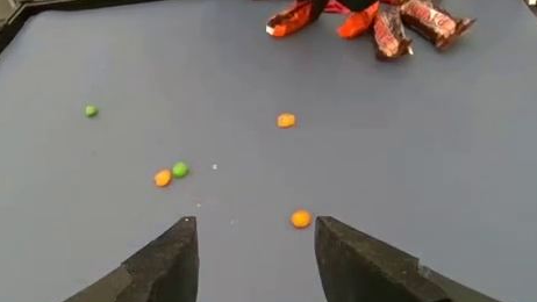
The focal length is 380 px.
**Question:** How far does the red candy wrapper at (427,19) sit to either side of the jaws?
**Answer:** From here, 21.4 cm right.

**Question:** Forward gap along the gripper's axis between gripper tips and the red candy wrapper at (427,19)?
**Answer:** About 35.0 cm along the axis.

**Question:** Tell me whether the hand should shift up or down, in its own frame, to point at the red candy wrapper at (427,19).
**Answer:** Go up.

